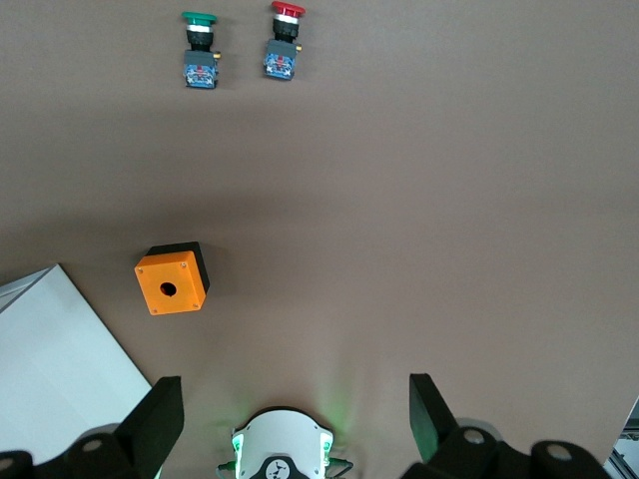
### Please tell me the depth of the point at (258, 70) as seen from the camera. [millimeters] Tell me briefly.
Depth: 469 mm.

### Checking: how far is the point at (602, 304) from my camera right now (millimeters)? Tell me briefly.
638 mm, roughly.

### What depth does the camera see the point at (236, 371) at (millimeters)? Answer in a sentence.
I'd say 671 mm.

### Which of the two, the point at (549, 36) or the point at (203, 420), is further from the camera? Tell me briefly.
Looks like the point at (203, 420).

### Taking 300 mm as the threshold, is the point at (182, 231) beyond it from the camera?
yes

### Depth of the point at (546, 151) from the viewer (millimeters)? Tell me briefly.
524 mm, roughly.

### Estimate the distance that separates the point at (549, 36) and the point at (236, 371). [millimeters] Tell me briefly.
Around 671 mm.

